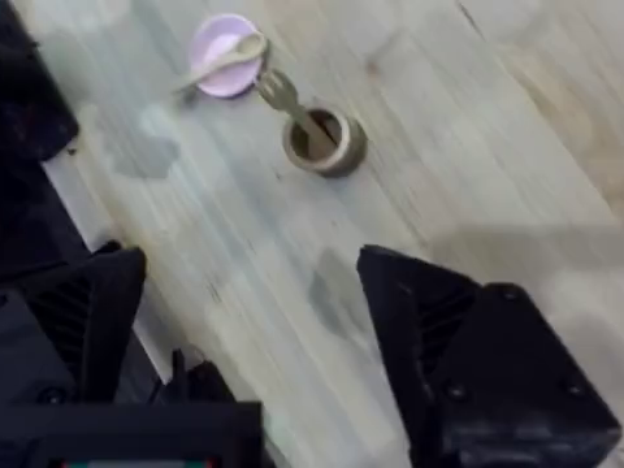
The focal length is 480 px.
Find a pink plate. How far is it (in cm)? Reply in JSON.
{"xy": [221, 31], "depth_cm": 47.1}
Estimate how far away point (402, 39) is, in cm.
41.8
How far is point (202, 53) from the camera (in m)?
0.48
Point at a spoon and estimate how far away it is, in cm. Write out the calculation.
Pixel: (250, 47)
Edge pixels: (189, 74), (267, 39)
Apparent size = √((267 - 189)² + (74 - 39)²) = 85 px
Actual size ≈ 8.5 cm
Depth = focal length × actual size / apparent size = 480 × 8.5 / 85 = 48.0 cm
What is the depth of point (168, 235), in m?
0.52
